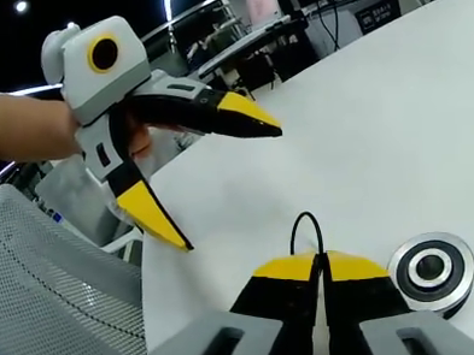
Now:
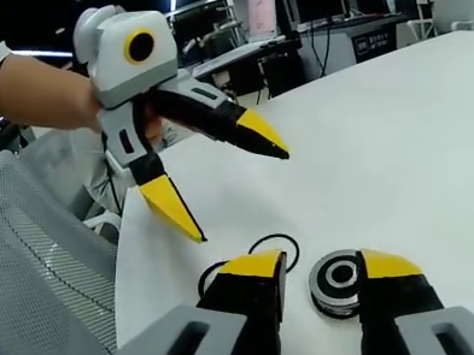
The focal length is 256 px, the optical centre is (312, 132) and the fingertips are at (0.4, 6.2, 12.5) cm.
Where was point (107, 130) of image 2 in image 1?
[86, 147]
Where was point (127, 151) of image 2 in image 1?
[104, 164]
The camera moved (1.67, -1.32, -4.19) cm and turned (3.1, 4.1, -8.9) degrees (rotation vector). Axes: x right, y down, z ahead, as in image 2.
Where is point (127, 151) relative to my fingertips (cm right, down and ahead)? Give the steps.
Same point in image 1: (104, 164)
Lens distortion: too large to triangulate
Estimated depth ≈ 14.3 cm
Right of the camera ≈ -12.8 cm
Down from the camera ≈ 1.3 cm
From the fingertips = (right, down, depth) - fingertips = (-12.8, 1.3, 14.3) - (0.4, 6.2, 12.5) = (-13.2, -4.9, 1.8) cm
Is that point where the fingertips would close? no
